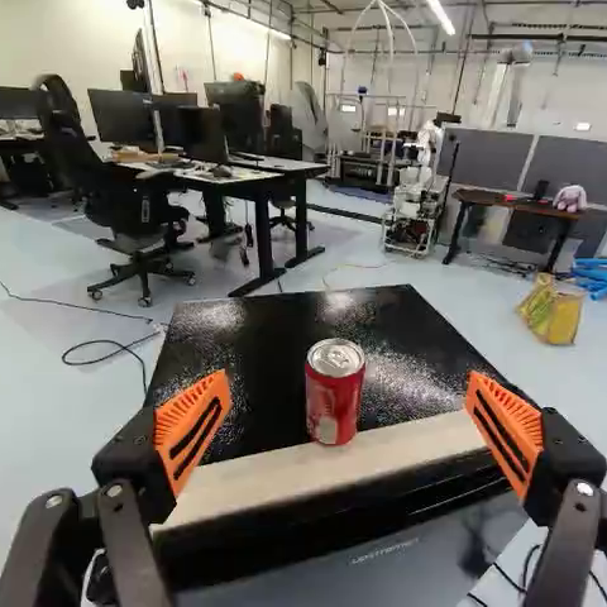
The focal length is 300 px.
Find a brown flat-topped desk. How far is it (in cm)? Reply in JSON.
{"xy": [514, 202], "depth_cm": 260.7}
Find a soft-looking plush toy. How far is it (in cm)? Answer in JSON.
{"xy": [569, 197], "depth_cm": 244.4}
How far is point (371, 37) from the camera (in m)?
6.022
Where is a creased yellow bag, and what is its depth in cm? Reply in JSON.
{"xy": [553, 311], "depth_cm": 189.6}
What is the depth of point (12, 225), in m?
3.003
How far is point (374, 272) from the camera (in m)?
2.684
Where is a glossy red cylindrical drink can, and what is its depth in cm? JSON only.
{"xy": [335, 396], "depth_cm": 28.0}
